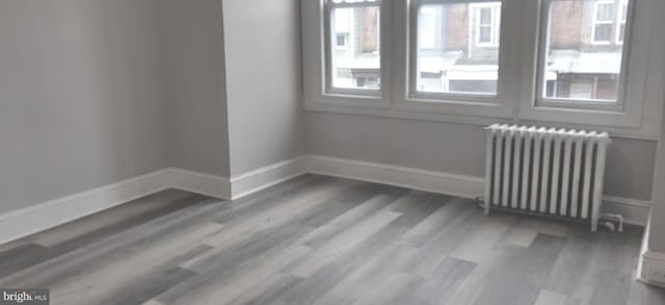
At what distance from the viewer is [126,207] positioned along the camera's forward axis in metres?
4.20

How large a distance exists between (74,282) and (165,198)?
4.89ft

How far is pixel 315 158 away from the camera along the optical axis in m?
5.14

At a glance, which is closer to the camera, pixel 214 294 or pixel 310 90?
pixel 214 294

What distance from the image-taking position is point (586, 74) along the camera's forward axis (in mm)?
3795

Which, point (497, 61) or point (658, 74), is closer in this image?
point (658, 74)

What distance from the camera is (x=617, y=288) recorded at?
2816 mm

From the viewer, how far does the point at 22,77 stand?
354 cm

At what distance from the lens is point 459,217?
3926 mm

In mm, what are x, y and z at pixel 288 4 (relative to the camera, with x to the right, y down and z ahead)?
(-377, -1260, 4762)

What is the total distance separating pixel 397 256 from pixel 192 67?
7.30 feet

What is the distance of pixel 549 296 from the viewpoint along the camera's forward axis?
9.04 feet

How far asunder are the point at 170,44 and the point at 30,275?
2.09 m

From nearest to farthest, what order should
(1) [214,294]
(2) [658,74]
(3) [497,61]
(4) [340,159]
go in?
(1) [214,294] → (2) [658,74] → (3) [497,61] → (4) [340,159]

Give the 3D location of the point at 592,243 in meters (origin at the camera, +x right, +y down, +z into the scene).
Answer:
(1.60, 0.55, 3.42)

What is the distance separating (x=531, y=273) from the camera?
3012 millimetres

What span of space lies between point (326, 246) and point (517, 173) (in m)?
1.46

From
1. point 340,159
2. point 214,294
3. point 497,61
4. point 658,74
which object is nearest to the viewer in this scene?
point 214,294

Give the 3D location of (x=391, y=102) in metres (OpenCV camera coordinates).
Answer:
(0.48, -0.41, 4.60)

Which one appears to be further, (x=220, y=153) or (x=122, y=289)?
(x=220, y=153)

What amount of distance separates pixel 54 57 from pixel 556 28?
3395 millimetres

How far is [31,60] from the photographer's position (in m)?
3.58

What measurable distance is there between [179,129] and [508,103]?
260 centimetres
